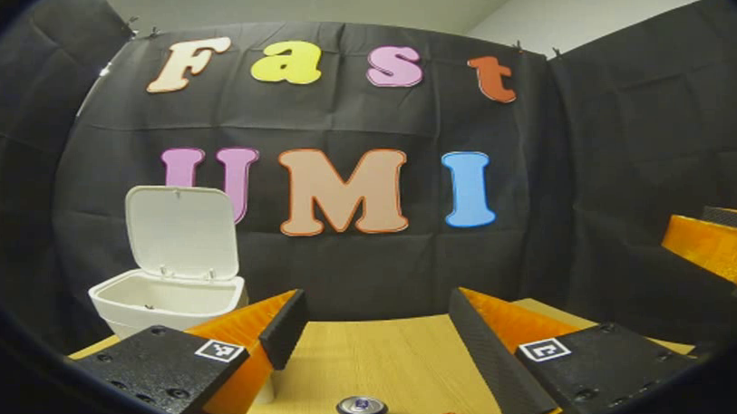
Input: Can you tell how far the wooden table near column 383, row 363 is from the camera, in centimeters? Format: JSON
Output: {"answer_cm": 55.3}
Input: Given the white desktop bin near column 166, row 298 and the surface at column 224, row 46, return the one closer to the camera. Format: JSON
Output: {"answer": "white desktop bin near column 166, row 298"}
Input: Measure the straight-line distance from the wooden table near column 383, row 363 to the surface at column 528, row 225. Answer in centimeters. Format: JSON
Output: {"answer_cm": 63.4}
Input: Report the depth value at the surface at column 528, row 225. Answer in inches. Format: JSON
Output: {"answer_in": 31.9}
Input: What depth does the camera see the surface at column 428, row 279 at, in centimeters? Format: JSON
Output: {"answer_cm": 81.0}
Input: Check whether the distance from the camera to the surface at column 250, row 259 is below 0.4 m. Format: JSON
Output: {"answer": false}
